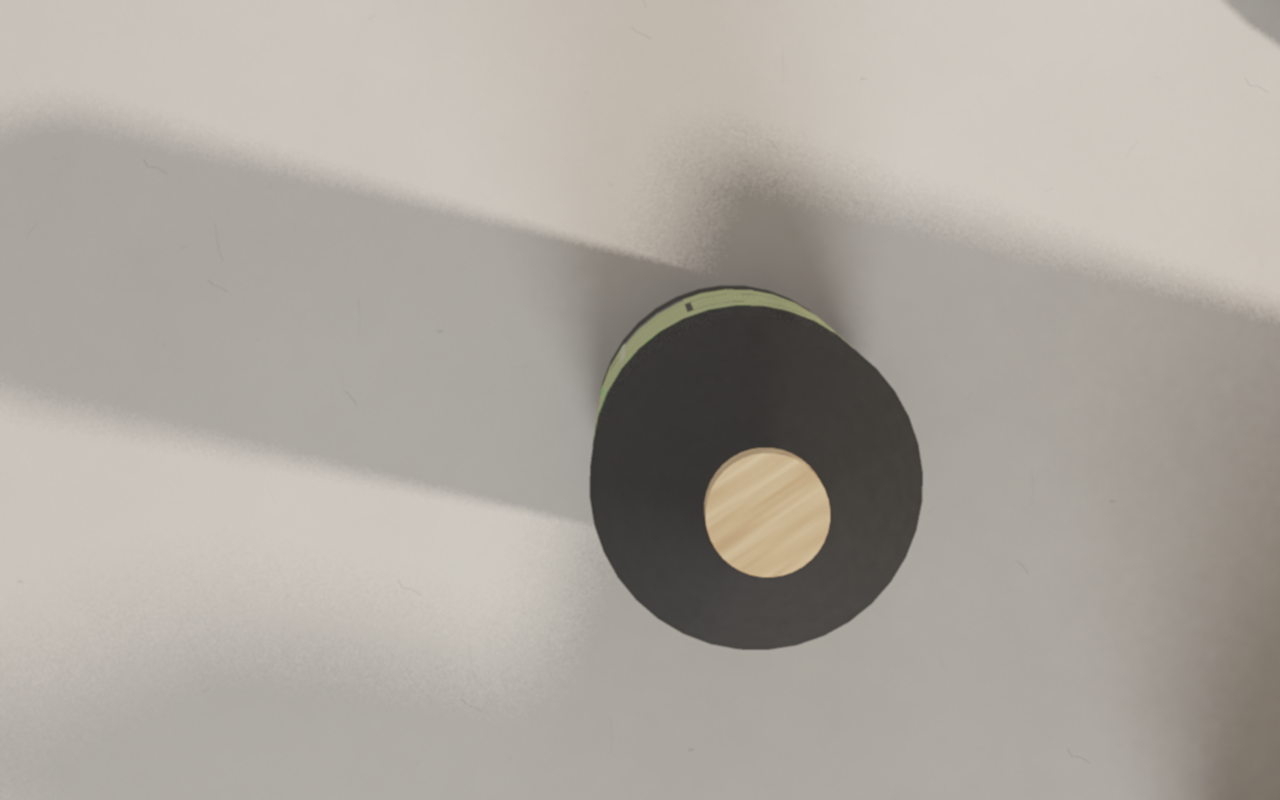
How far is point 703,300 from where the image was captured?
41.54 inches

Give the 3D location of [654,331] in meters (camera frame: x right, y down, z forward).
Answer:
(0.004, -0.020, 1.014)

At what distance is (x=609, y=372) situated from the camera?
1081 millimetres

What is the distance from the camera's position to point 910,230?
1.146 metres

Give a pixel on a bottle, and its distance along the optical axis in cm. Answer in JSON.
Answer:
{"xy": [751, 470], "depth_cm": 83.9}

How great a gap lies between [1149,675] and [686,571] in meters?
0.315

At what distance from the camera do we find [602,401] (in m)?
1.012

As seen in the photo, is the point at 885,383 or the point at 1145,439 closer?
the point at 885,383

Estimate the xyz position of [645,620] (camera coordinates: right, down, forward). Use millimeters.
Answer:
(2, 73, 1155)

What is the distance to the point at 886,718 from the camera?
115.7 cm

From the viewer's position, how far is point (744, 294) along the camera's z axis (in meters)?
1.070

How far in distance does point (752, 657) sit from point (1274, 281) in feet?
0.695

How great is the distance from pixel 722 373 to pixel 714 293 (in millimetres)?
199

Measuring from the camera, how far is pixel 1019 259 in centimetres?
114.7

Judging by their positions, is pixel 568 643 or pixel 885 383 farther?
pixel 568 643

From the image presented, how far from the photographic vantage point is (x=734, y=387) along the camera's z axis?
0.887 meters

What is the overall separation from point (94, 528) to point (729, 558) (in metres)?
0.371
